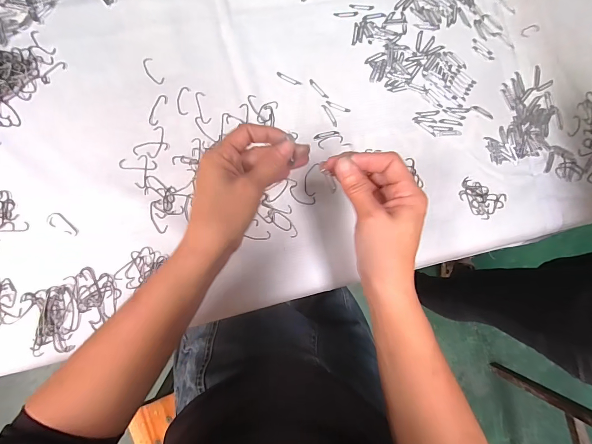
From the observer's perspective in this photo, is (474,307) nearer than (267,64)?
No

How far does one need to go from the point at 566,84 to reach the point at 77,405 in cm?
67.6

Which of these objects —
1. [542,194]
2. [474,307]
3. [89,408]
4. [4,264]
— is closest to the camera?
[89,408]

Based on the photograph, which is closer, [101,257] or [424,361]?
[424,361]

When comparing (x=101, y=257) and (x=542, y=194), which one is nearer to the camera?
(x=101, y=257)

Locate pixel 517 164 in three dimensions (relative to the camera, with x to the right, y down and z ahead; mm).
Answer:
(305, -79, 448)

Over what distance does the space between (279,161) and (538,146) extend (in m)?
0.395

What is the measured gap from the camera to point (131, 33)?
1.340 feet

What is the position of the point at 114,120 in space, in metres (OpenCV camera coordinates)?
(-0.222, -0.124, 0.397)

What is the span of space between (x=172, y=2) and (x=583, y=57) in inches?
22.88

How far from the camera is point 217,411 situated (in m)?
0.381

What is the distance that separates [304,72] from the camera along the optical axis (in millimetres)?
430

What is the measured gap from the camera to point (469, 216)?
437mm

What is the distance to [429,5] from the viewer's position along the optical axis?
453mm

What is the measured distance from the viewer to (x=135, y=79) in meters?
0.405

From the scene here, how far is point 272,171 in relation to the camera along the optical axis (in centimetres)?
26.8

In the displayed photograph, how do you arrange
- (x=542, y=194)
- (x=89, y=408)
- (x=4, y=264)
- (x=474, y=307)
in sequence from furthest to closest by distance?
(x=474, y=307)
(x=542, y=194)
(x=4, y=264)
(x=89, y=408)

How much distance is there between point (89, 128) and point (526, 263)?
60.63 inches

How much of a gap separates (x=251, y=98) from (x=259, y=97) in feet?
0.034

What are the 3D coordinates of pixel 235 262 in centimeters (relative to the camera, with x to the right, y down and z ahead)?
(-7.2, 4.9, 38.9)

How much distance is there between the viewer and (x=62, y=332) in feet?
1.213

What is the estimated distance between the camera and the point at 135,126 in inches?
15.70

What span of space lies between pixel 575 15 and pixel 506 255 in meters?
1.101
